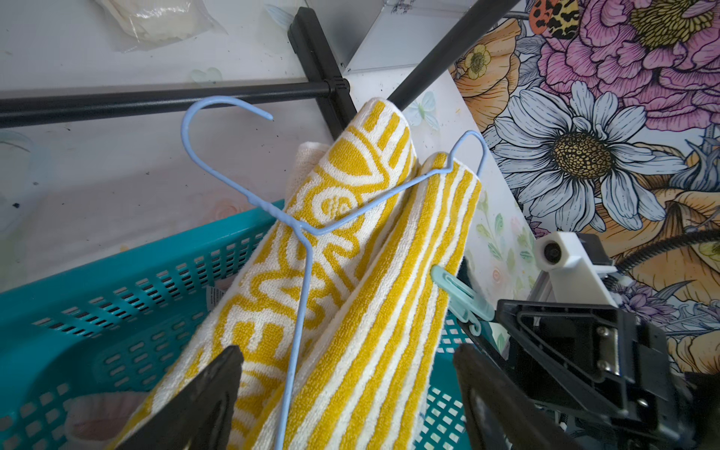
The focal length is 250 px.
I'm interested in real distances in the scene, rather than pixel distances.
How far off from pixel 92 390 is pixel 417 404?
233mm

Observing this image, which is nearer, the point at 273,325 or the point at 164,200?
the point at 273,325

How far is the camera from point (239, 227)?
17.4 cm

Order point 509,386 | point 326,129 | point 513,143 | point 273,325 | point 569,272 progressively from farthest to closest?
point 513,143, point 326,129, point 569,272, point 273,325, point 509,386

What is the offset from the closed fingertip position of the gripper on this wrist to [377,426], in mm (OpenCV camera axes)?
(14, 59, 46)

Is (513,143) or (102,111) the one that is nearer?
(102,111)

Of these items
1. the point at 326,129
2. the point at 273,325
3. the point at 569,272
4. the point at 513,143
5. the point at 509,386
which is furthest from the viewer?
the point at 513,143

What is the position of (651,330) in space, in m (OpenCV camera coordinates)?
(0.196, 0.069, 0.165)

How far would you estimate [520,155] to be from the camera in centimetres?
59.5

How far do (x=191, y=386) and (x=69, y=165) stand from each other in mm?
260

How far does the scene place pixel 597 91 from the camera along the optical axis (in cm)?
46.4

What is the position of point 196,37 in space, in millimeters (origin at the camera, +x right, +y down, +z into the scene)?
(-187, -203, 303)

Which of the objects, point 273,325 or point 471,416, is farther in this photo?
point 273,325

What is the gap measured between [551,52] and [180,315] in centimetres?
71.2

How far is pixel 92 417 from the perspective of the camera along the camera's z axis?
0.555ft

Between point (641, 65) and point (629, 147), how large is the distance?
12.6 centimetres

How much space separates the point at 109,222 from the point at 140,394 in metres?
0.136

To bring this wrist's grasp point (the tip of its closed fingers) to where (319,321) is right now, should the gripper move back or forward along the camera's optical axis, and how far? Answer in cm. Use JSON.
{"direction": "forward", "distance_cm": 6.7}

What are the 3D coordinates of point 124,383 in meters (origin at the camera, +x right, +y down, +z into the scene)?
(-0.178, 0.122, 0.197)

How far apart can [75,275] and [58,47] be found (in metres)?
0.245

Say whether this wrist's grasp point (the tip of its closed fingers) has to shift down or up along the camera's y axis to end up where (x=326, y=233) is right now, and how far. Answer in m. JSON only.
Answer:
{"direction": "up", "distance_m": 0.041}

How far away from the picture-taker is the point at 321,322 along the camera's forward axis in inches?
6.40

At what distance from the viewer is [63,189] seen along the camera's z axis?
0.695 ft

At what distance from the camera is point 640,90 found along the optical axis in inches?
16.88

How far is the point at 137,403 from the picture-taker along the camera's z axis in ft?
0.628

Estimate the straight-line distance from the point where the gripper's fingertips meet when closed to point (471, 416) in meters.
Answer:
0.044

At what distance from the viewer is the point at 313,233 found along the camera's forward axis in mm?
170
